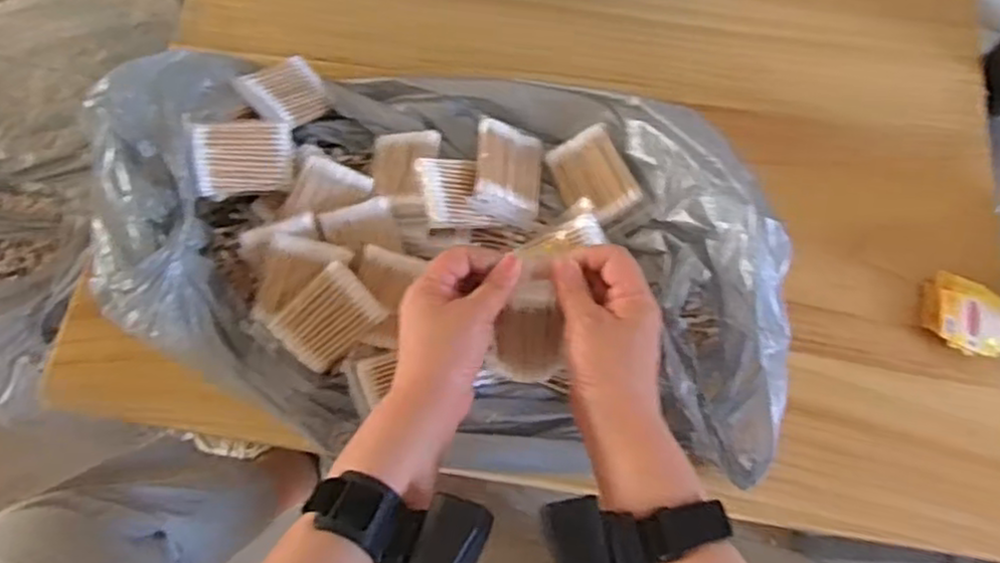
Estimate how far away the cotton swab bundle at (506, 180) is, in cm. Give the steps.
Edges: (512, 126), (502, 223)
Real size ≈ 7.9 cm
Apparent size = sqrt((512 - 502)^2 + (223 - 126)^2) = 98 px
Focal length ≈ 720 px
Depth = focal length * real size / apparent size = 720 * 7.9 / 98 = 58.0 cm
